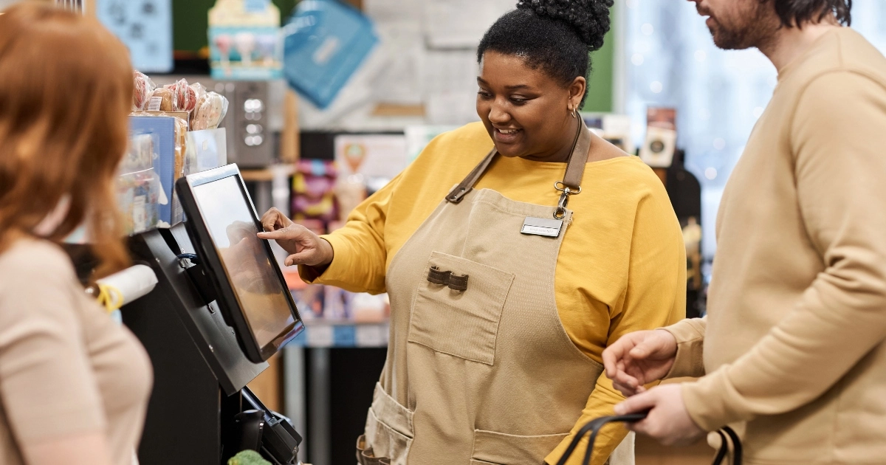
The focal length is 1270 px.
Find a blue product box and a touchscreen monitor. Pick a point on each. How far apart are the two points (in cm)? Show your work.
Blue product box: pixel (165, 156), depth: about 205.8 cm
Touchscreen monitor: pixel (238, 260), depth: about 207.1 cm
Offset across the image: about 20.4 cm
Depth offset = 207.1 - 205.8 = 1.3 cm
Straight-line distance = sqrt(offset across the image^2 + depth offset^2) = sqrt(20.4^2 + 1.3^2) = 20.4 cm
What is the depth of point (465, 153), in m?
2.596
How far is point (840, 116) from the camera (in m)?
1.759
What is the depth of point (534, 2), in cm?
247.0
